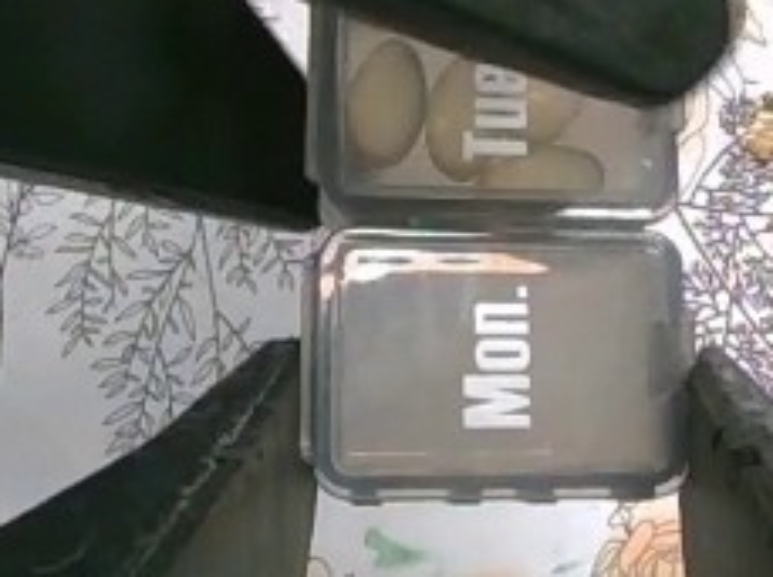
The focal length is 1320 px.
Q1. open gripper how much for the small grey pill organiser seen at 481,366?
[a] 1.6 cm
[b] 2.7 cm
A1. b

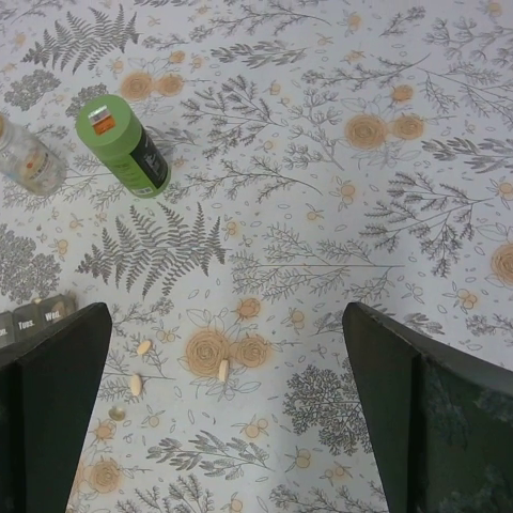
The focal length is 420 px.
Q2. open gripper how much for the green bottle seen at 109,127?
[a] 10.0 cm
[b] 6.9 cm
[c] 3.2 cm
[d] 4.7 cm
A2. d

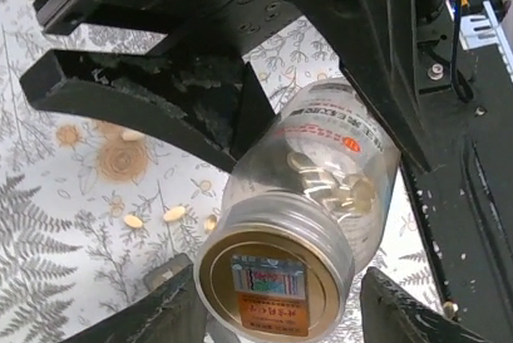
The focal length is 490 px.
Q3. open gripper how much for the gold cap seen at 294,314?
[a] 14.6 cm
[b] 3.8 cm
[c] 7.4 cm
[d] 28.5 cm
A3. b

